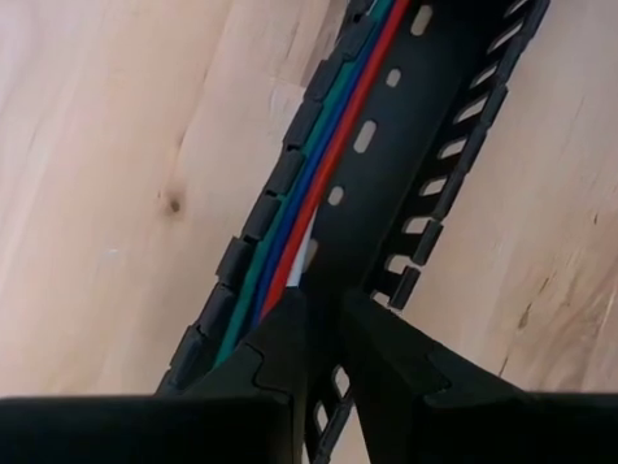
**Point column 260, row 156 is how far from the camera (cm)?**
It's about 15.9 centimetres away.

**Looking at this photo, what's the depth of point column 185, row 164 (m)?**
Its depth is about 0.156 metres.

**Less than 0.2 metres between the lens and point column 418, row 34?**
Yep

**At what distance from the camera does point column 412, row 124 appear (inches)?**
Looks like 5.8 inches.

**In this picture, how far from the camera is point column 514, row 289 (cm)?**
Close to 16.9 centimetres.

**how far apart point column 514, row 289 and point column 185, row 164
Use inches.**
About 5.4 inches, straight-line.

